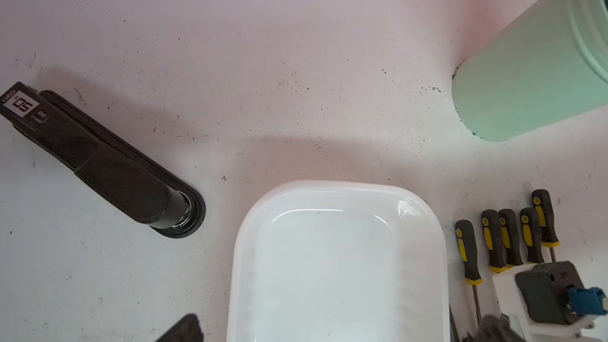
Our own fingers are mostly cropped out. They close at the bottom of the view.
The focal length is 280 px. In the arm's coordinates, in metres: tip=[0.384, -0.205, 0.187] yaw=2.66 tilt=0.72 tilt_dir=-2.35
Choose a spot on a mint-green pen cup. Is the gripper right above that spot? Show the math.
Mint-green pen cup: pixel (560, 64)
Spot straight below the gripper: (290, 270)
Offset right in the image ≈ 0.190 m
Offset up in the image ≈ 0.150 m
Image right, in the arm's axes = (cos(yaw), sin(yaw)) = (cos(2.66), sin(2.66)) = (-0.886, 0.463)
Image up, in the arm's axes = (-sin(yaw), cos(yaw)) = (-0.463, -0.886)
Move = offset right × image right + offset up × image up = 0.190 × (-0.886, 0.463) + 0.150 × (-0.463, -0.886) = (-0.238, -0.045) m
Goal = tip + move = (0.384, -0.205) + (-0.238, -0.045) = (0.146, -0.250) m
Length of the move = √((-0.238)² + (-0.045)²) = 0.242 m
Lined up (within 0.02 m)? 0.242 ≥ 0.02, so no
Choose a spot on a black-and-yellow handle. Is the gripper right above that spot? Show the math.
Black-and-yellow handle: pixel (464, 229)
Spot straight below the gripper: (290, 270)
Offset right in the image ≈ 0.179 m
Offset up in the image ≈ 0.036 m
Image right, in the arm's axes = (cos(yaw), sin(yaw)) = (cos(2.66), sin(2.66)) = (-0.886, 0.463)
Image up, in the arm's axes = (-sin(yaw), cos(yaw)) = (-0.463, -0.886)
Move = offset right × image right + offset up × image up = 0.179 × (-0.886, 0.463) + 0.036 × (-0.463, -0.886) = (-0.175, 0.051) m
Goal = tip + move = (0.384, -0.205) + (-0.175, 0.051) = (0.209, -0.154) m
Length of the move = √((-0.175)² + 0.051²) = 0.182 m
Lined up (within 0.02 m)? 0.182 ≥ 0.02, so no
